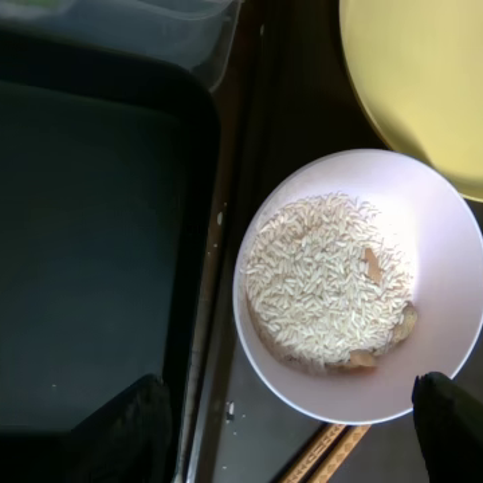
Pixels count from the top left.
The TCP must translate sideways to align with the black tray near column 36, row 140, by 114 mm left.
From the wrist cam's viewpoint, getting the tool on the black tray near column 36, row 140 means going up.
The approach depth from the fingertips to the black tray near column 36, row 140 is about 126 mm.
